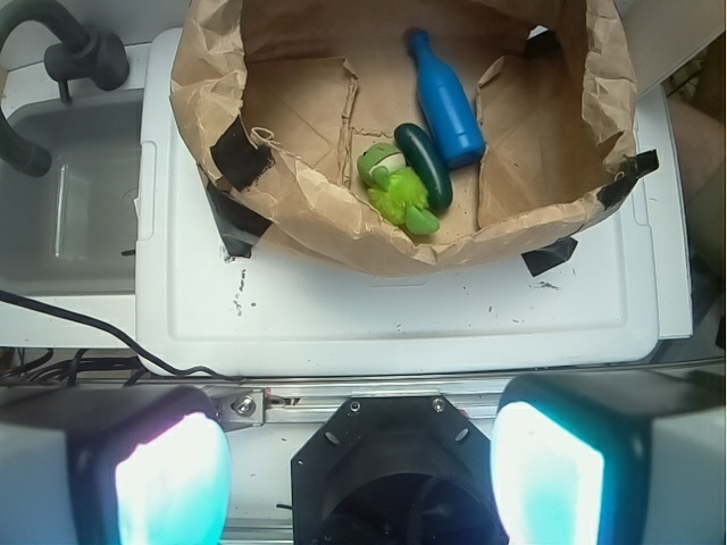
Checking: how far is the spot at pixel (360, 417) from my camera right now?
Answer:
26.6 centimeters.
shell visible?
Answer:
Nope.
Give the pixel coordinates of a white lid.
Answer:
(399, 307)
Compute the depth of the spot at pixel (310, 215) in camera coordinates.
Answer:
17.7 centimeters.
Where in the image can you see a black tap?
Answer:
(67, 51)
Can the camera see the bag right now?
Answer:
Yep.
